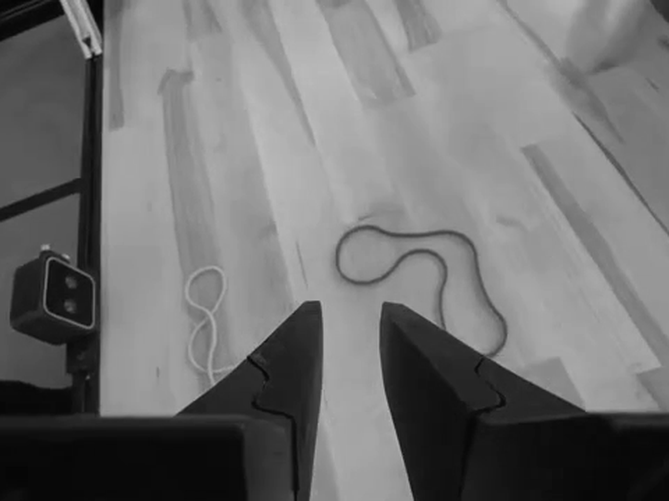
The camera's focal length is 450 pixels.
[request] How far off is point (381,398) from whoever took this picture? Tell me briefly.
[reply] 0.256 metres or so.
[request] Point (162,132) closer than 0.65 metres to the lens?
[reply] Yes.
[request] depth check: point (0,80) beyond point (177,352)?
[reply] Yes.
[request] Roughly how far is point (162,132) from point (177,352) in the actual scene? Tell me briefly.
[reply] Roughly 0.206 metres in a straight line.
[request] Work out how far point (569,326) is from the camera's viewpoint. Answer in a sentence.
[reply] It's roughly 0.255 metres from the lens.
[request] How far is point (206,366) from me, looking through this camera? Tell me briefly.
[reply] Somewhere near 0.285 metres.
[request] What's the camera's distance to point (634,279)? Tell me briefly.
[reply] 0.260 metres, roughly.
